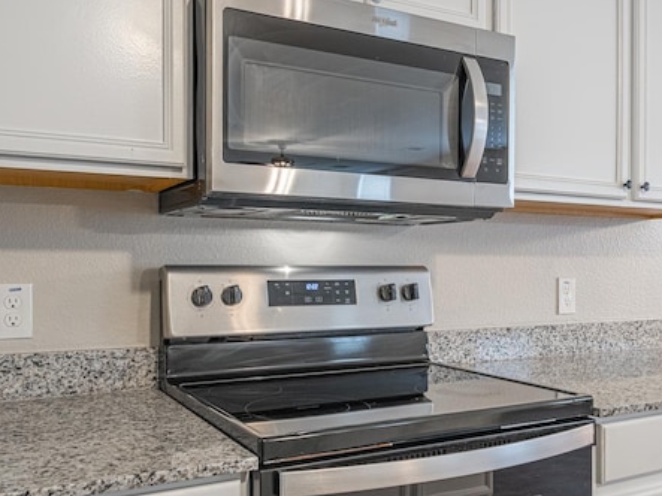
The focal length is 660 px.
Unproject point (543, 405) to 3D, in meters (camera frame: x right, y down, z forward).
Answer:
(0.42, 0.31, 1.30)

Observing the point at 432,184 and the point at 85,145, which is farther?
the point at 432,184

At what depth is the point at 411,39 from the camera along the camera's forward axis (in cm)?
148

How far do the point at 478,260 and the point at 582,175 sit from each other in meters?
0.38

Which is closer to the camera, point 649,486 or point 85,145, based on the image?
point 85,145

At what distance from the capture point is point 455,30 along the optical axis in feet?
5.06

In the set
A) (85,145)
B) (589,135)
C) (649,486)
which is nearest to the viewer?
(85,145)

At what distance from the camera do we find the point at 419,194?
147 centimetres

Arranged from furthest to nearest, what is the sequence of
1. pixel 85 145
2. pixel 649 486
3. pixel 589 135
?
pixel 589 135
pixel 649 486
pixel 85 145

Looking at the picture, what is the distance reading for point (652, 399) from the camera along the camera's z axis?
57.5 inches

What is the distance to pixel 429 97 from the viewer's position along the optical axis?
1.50 metres

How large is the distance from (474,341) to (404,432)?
85cm

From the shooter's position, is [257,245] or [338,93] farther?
[257,245]

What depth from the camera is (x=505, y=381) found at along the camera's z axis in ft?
5.18

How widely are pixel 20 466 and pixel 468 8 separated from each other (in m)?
1.38

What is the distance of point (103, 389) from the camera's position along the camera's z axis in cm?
148

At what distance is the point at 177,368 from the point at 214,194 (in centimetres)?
46

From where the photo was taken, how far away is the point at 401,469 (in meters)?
1.11

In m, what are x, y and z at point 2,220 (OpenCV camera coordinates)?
(-0.71, -0.06, 1.43)

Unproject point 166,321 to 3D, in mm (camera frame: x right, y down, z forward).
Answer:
(-374, 168, 1499)

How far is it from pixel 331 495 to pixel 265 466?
0.40ft

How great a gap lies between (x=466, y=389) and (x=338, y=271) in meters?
0.45

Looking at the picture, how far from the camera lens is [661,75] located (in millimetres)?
1942
